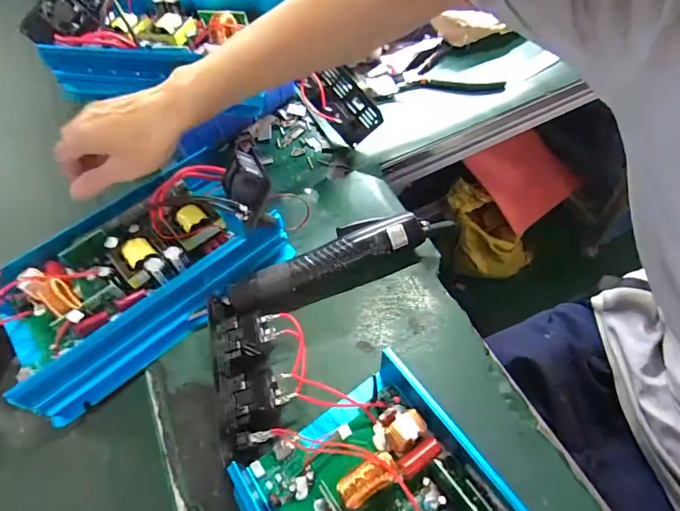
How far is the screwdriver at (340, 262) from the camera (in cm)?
42.1
